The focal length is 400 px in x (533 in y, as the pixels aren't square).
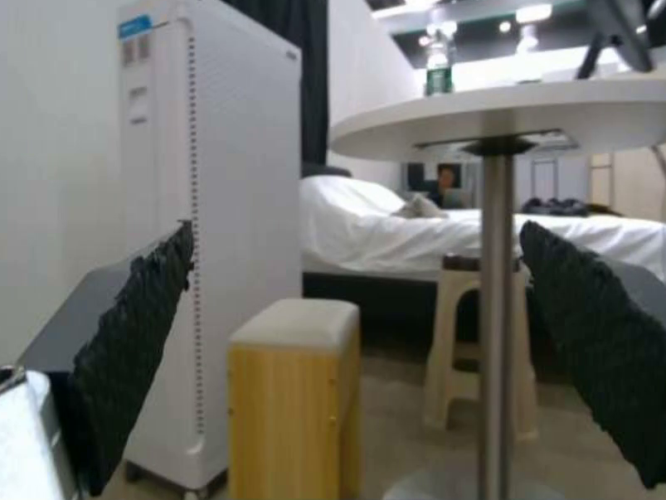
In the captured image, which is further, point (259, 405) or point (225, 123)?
point (225, 123)

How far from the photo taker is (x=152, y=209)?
1.059m

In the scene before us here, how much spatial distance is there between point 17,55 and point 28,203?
335 mm

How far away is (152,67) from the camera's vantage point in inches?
40.95

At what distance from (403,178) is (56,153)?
3.783 metres

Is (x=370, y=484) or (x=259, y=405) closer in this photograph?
(x=259, y=405)

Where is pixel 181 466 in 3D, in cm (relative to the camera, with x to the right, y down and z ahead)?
(-40.2, 43.1, 107.2)

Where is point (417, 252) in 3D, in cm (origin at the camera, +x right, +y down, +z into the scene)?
(41.2, 0.8, 196.1)

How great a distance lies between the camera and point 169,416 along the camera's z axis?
42.75 inches

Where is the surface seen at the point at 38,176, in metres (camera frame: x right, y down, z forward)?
(-0.931, -0.175, 1.254)

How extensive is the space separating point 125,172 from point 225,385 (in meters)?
0.524

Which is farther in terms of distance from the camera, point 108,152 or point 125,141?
point 108,152

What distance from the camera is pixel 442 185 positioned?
4.363 meters

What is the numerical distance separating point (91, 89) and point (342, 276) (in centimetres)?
132.9

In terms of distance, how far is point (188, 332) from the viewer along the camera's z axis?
1.038 m

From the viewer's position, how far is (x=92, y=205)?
4.663ft

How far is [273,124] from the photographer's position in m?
1.294

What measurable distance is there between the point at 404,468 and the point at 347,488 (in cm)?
32.7

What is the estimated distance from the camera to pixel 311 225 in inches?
87.53

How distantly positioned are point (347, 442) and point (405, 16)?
539.6 centimetres

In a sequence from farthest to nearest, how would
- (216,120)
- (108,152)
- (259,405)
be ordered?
1. (108,152)
2. (216,120)
3. (259,405)

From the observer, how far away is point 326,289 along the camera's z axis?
2.250m

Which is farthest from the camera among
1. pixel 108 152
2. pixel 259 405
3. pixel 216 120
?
pixel 108 152
